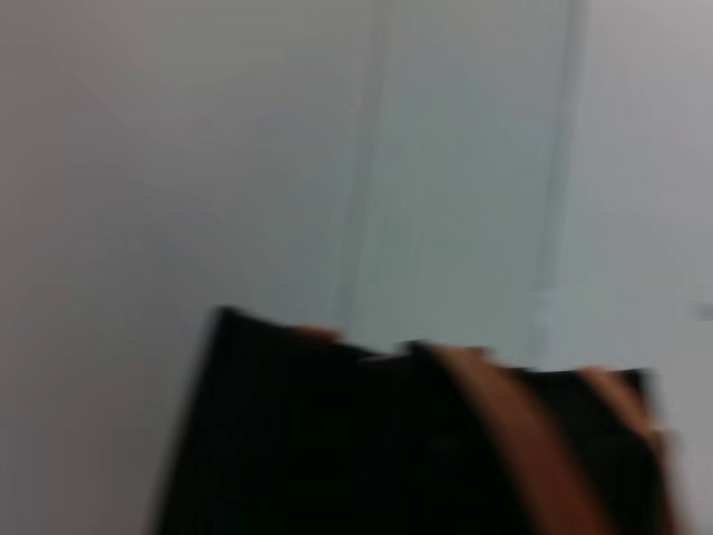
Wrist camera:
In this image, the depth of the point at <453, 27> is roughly 31.5 inches.
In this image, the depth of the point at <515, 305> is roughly 34.7 inches.
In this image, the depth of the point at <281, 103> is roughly 26.4 inches.
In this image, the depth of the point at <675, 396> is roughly 32.8 inches.
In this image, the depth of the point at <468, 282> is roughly 32.4 inches.
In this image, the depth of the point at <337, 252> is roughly 28.3 inches.
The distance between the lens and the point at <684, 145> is 33.8 inches.
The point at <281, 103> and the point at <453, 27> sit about 10.2 inches from each other.
